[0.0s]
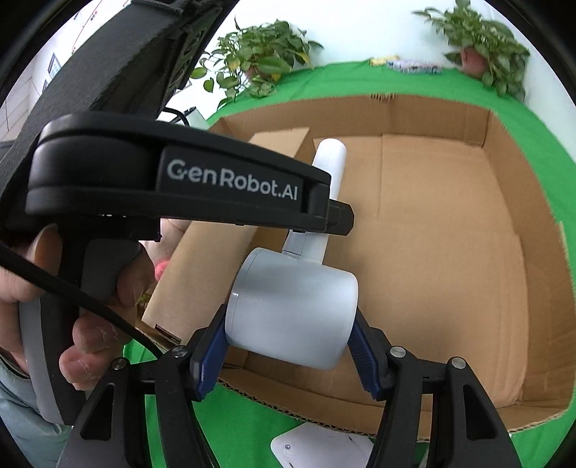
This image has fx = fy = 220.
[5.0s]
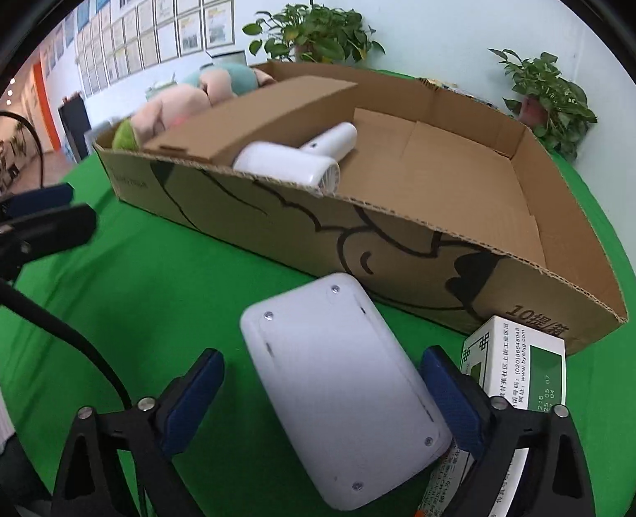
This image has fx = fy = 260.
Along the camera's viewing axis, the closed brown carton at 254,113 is 18 cm out.
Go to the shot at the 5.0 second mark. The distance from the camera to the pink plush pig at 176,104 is 18 cm.
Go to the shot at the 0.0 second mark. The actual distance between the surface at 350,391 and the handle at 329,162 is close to 18 cm.
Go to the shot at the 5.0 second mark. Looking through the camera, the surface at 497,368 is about 10 cm away.
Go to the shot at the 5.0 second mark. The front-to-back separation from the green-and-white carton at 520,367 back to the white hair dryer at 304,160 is 6 cm.
